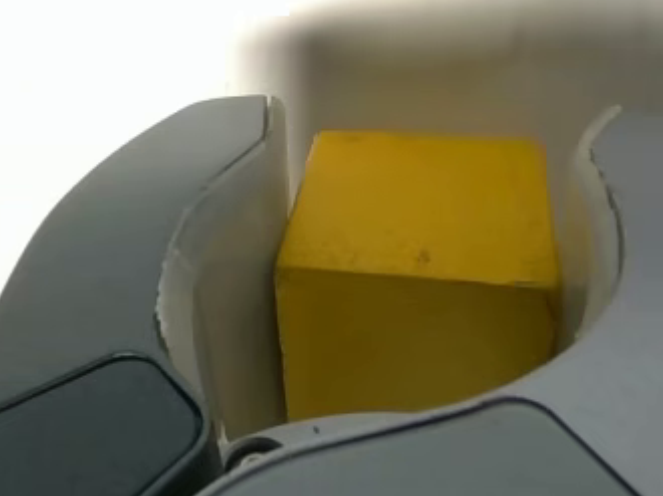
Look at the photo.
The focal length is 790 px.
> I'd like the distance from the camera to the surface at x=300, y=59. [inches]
6.2
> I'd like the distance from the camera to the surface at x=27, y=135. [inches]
7.0
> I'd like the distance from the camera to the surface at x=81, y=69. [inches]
6.5
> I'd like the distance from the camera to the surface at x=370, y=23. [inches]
6.0
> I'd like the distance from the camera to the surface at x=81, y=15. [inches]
6.2
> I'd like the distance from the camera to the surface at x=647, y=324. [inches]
2.7
